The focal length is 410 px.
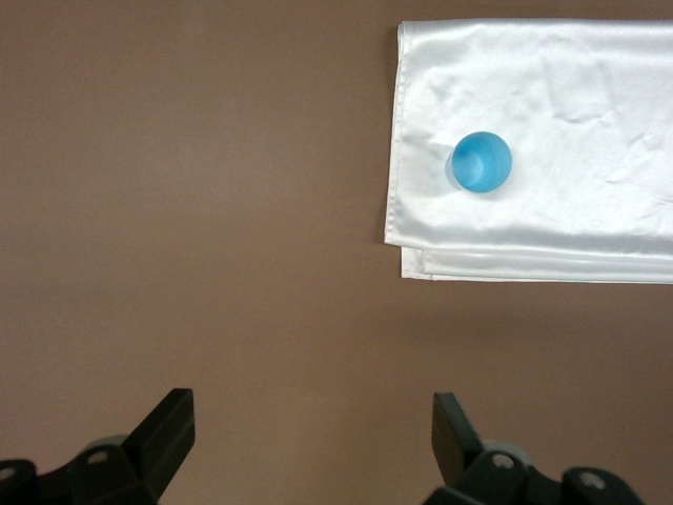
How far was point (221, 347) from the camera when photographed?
63.2 cm

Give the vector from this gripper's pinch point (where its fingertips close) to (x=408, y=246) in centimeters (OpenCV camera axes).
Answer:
(11.0, -7.7, 42.8)

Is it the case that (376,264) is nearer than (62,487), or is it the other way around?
(62,487)

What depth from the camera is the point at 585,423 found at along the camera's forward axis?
0.623 meters

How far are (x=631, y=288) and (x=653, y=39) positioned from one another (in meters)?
0.345

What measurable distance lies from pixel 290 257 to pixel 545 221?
373 mm

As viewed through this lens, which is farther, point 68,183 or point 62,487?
point 68,183

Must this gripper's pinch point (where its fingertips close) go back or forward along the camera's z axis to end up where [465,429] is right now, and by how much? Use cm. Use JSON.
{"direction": "back", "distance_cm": 4.3}

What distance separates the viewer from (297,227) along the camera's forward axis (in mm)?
607

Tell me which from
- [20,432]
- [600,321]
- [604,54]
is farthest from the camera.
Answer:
[20,432]

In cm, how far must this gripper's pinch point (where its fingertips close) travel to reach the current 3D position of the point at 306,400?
50.1

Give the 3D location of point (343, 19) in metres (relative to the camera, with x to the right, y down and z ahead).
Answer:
(0.005, -0.335, 0.570)

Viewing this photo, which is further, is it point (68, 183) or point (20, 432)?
point (20, 432)

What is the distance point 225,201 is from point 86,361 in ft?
1.125

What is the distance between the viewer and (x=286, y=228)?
607mm

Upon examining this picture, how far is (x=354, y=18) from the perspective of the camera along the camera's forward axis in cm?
57.0

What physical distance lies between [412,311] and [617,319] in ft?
1.001

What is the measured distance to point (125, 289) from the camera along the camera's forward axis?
0.628 meters

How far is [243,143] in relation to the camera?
596 mm

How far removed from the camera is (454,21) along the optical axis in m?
0.551

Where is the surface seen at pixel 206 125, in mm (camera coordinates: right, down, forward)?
(-195, -193, 595)

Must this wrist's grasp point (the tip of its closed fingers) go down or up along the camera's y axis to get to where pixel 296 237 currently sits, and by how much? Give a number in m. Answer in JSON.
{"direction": "up", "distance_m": 0.092}

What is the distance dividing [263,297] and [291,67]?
0.337m

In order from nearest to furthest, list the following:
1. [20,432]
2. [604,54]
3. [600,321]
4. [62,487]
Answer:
[62,487] < [604,54] < [600,321] < [20,432]

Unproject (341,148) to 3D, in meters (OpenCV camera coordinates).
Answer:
(0.002, -0.157, 0.591)

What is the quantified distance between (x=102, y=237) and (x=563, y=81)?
0.710m

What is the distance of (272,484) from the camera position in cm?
65.6
